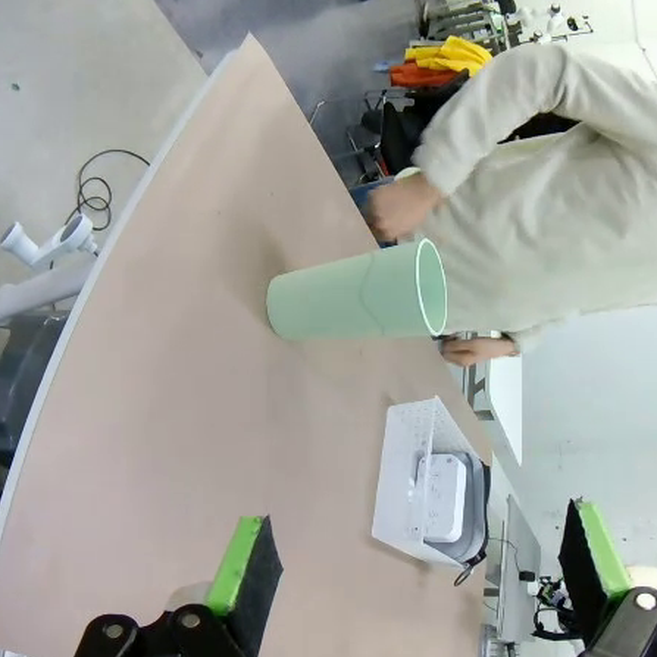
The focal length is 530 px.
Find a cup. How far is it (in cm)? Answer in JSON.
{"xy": [357, 300], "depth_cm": 45.7}
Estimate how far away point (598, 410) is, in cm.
320.9
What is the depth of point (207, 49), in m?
1.743
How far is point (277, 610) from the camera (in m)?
0.470
